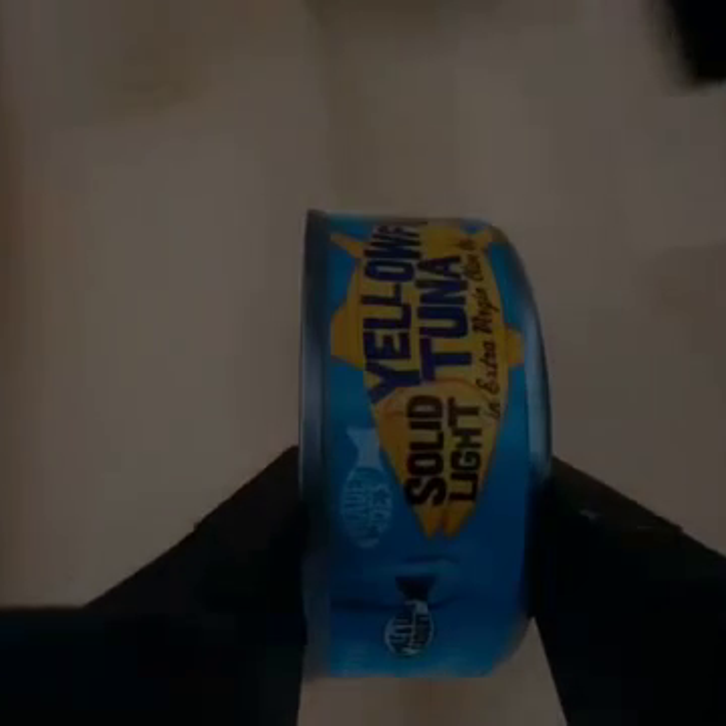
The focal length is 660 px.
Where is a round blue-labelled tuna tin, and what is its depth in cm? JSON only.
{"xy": [424, 366], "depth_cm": 8.7}
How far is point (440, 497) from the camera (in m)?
0.084
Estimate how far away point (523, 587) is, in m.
0.089
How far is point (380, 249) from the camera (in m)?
0.098
